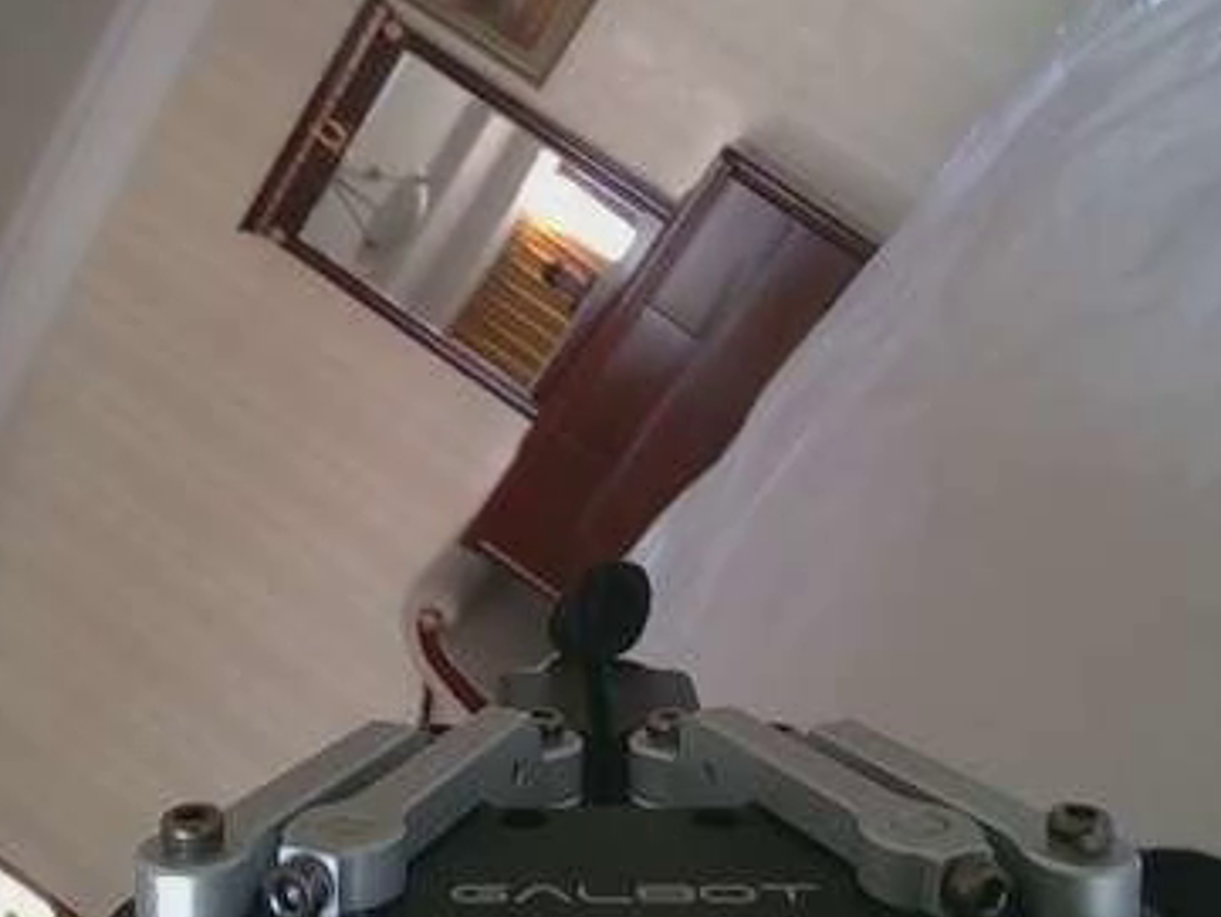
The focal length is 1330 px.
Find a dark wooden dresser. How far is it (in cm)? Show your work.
Position in the image: (640, 411)
Edge pixels: (516, 571), (800, 192)
Size in the image = √((800 - 516)² + (571 - 192)²) = 474 px
Actual size ≈ 112.2 cm
Distance from the camera = focal length · actual size / size in the image = 1330 · 112.2 / 474 = 314.8 cm
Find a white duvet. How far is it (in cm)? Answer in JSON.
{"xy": [1182, 495], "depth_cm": 40.8}
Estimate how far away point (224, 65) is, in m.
3.61
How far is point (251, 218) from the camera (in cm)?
360.0
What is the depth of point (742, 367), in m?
3.02
